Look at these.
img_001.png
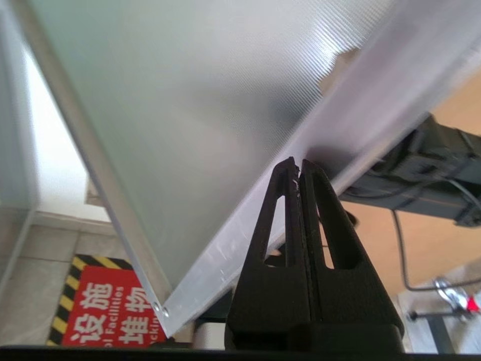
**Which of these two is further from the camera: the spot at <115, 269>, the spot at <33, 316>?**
That would be the spot at <115, 269>.

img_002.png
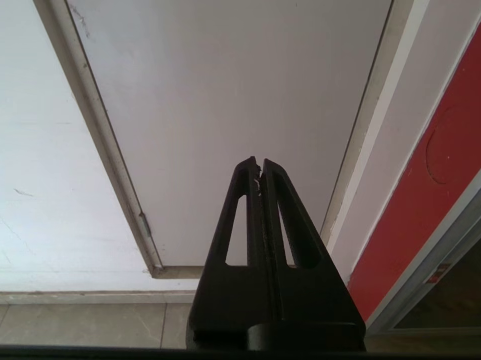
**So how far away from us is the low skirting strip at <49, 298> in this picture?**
Depth: 1.00 m.

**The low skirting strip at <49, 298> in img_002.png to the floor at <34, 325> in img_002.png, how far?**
0.08 m

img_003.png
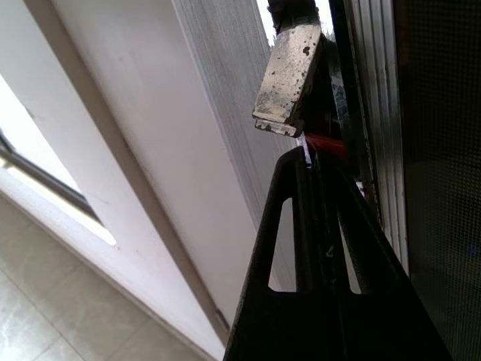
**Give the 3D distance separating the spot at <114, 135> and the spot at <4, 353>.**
Just about 1.52 m.

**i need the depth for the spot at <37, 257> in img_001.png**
It's 1.41 m away.

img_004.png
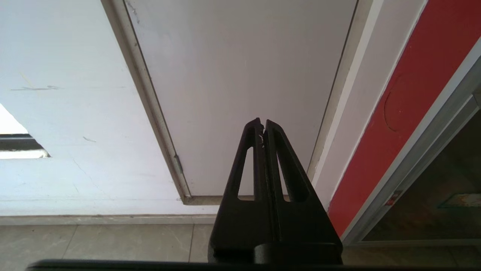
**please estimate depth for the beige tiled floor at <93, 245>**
The depth is 1.00 m.

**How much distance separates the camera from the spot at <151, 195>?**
The spot at <151, 195> sits about 0.93 m away.

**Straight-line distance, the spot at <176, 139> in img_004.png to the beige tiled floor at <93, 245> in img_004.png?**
The distance is about 0.64 m.

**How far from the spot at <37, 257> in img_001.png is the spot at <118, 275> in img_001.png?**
I get 0.32 m.

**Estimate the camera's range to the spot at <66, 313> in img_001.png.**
Maybe 1.33 m.

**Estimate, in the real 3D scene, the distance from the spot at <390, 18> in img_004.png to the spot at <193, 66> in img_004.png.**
0.42 m

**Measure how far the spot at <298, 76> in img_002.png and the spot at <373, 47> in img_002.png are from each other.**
approx 0.12 m

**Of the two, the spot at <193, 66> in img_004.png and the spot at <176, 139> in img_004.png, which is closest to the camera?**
That would be the spot at <193, 66> in img_004.png.

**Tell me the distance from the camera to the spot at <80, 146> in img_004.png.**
I'd estimate 0.74 m.

